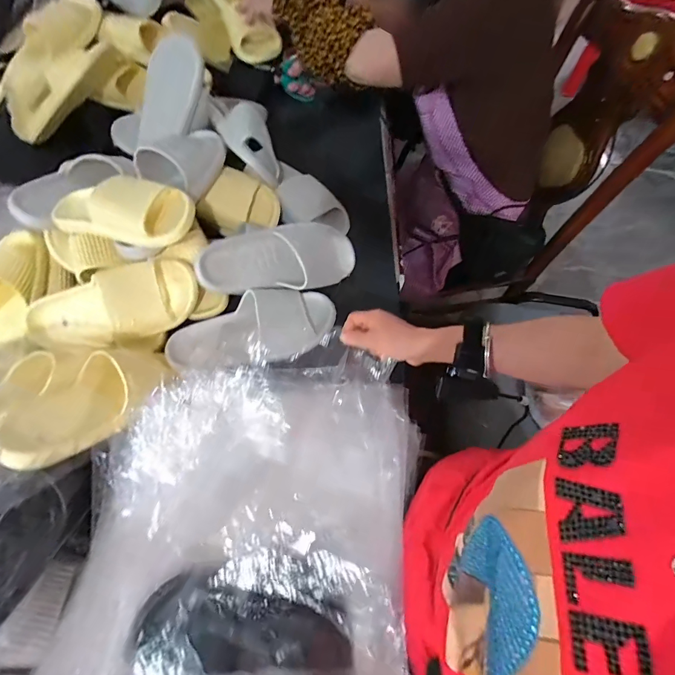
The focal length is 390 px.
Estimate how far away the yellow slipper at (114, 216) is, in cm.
58.5
